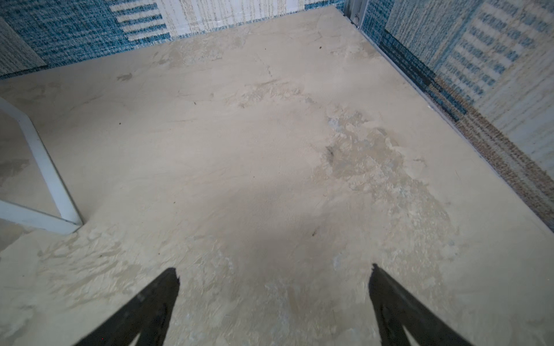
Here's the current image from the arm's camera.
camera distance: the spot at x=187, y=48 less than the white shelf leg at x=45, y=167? no
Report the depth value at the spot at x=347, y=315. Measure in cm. 14.3 cm
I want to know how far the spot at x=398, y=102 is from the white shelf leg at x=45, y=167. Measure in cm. 41.5 cm
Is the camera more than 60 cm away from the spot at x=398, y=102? no
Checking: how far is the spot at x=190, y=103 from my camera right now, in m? 0.257 m
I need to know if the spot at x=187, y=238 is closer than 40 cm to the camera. yes
